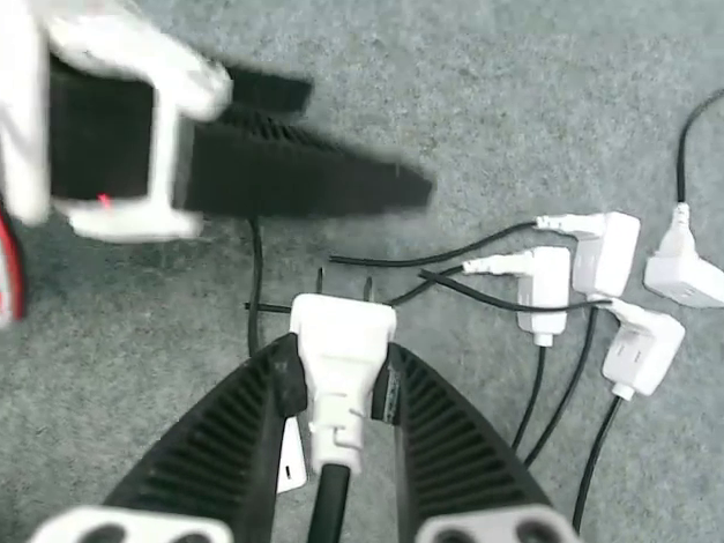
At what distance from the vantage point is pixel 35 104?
0.352 feet

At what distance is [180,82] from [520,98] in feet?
0.852

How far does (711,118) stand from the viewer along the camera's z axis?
0.368m

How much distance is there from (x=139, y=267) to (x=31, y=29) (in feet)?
0.559

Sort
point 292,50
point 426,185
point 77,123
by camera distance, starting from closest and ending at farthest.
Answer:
point 77,123
point 426,185
point 292,50

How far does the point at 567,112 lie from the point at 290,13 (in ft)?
0.594

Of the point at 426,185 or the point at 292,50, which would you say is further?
the point at 292,50

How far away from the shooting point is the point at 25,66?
0.104 m

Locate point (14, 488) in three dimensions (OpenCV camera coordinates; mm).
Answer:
(-162, 101, 244)

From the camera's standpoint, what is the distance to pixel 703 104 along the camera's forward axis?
365 millimetres

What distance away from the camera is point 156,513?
7.5 centimetres

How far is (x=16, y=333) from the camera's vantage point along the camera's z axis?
0.806 ft

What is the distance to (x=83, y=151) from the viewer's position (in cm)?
11.7

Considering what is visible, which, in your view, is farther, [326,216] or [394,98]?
[394,98]

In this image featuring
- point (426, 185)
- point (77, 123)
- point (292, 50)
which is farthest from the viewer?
point (292, 50)

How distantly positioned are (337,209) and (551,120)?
247 mm

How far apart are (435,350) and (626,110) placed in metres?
0.208

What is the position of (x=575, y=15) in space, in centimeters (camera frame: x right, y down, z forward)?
(13.8, -16.5, 33.5)

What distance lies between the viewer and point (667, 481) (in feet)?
1.153

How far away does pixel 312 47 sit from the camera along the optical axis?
284 millimetres

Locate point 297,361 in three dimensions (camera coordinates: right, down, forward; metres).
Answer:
(-0.015, 0.021, 0.120)

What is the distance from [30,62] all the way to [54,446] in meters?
0.206

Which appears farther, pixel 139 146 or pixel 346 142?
pixel 346 142
